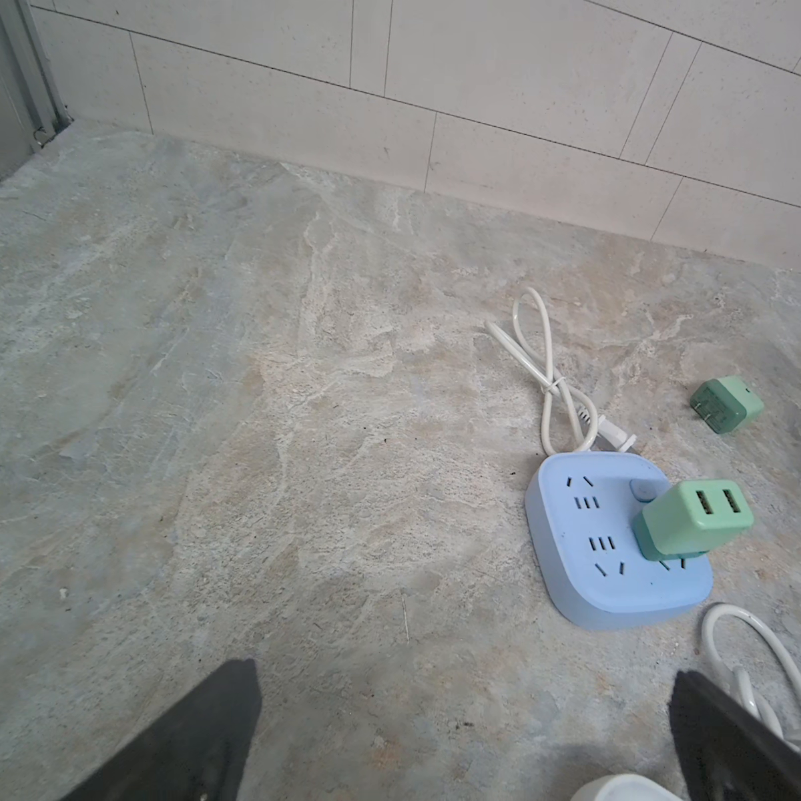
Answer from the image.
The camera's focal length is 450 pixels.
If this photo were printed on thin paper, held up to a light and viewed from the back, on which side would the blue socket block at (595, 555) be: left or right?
left
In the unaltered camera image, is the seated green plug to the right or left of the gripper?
right
